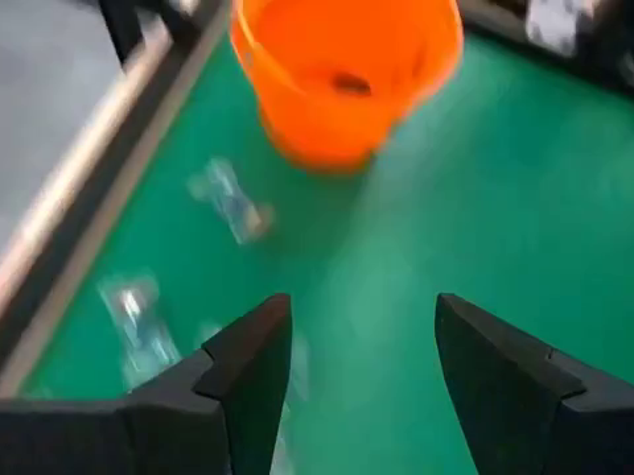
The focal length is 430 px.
Query: Tell me the distance between the point at (23, 87) and the orange bucket located at (348, 71).
a) 70.1 cm
b) 129.9 cm
c) 37.8 cm
d) 20.4 cm
Result: b) 129.9 cm
Query: Guess how far the orange bucket located at (348, 71) is from the lens.
a) 74.7 cm
b) 37.5 cm
c) 18.8 cm
d) 148.9 cm
Result: b) 37.5 cm
Query: How far apart, point to point, are the point at (385, 339) and the point at (371, 226)?
a) 13.5 cm
b) 20.2 cm
c) 9.0 cm
d) 30.3 cm
Result: c) 9.0 cm
